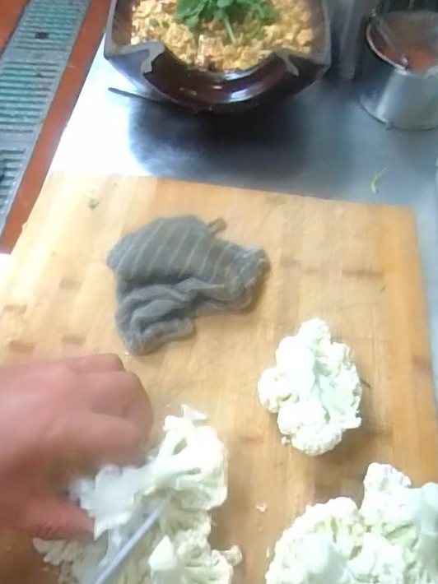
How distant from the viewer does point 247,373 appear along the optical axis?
1.274ft

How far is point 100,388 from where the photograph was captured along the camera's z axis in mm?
284

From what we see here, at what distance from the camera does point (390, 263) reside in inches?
17.75

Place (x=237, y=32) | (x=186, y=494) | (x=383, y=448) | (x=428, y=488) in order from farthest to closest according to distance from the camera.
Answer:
(x=237, y=32) > (x=383, y=448) > (x=186, y=494) > (x=428, y=488)

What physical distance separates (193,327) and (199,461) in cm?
12.4

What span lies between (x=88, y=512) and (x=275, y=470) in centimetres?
14.3

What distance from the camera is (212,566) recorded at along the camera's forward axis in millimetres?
290

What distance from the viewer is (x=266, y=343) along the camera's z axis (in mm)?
406

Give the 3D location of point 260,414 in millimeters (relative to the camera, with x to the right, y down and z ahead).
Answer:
(34, 99, 372)

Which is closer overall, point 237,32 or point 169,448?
point 169,448

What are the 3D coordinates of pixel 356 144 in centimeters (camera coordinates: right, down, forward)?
(19.3, -20.8, 64.8)

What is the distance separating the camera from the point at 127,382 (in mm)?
296

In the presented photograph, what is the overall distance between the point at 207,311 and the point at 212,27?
1.241 feet

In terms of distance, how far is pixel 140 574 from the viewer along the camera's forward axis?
11.19 inches

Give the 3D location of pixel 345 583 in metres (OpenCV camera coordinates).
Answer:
(0.072, 0.166, 0.262)

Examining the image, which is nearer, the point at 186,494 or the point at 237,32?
the point at 186,494

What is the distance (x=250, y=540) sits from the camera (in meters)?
0.324

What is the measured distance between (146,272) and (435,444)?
26.7 cm

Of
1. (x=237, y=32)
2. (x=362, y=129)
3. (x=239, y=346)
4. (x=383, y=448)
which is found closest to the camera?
(x=383, y=448)

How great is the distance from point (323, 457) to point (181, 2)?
1.848 feet

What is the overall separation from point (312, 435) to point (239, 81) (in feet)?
1.236

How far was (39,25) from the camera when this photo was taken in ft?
6.418

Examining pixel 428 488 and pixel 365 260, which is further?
pixel 365 260
